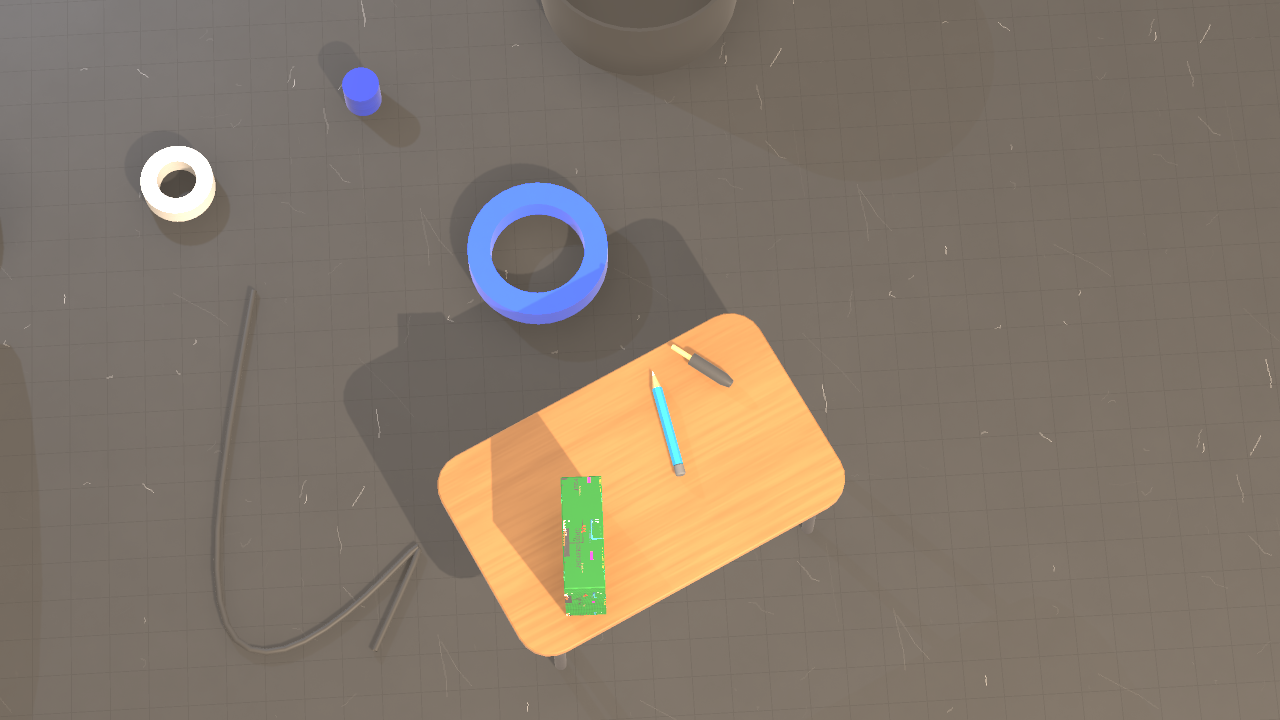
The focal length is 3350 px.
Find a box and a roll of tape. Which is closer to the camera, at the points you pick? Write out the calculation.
Box: at (583, 545), depth: about 242.9 cm
Roll of tape: at (521, 207), depth: about 269.9 cm
Depths: 242.9 < 269.9
Closer to the camera: box
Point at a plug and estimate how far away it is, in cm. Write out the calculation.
Position in the image: (705, 367)
Edge pixels: (671, 346), (731, 384)
Size in the image = sqrt((731 - 671)^2 + (384 - 346)^2) = 71 px
Physical size: about 5.5 cm
Distance from the camera = focal length * physical size / size in the image = 3350 * 5.5 / 71 = 259.5 cm
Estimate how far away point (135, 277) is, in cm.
270.3
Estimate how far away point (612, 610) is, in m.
2.498
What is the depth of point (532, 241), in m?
2.713
